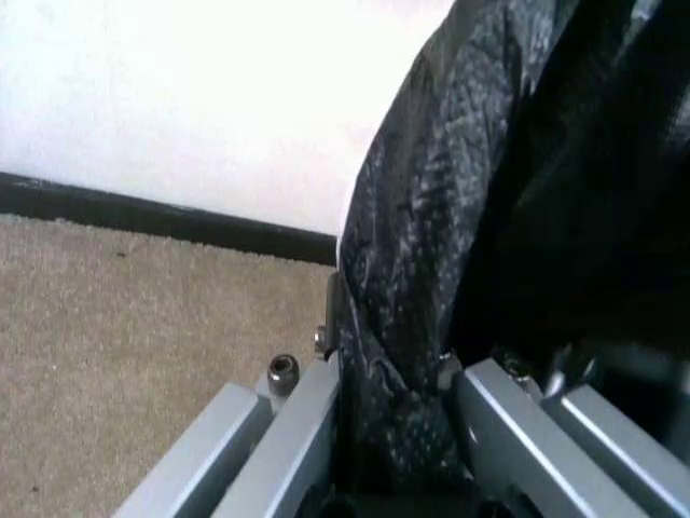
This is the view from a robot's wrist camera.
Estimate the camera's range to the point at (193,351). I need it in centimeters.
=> 45.6 cm
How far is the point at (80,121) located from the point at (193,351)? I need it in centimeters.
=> 23.6 cm
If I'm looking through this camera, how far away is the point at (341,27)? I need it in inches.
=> 13.5 in
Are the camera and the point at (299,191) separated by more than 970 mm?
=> No
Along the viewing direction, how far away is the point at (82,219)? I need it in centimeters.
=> 45.8 cm
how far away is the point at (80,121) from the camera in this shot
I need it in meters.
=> 0.374 m
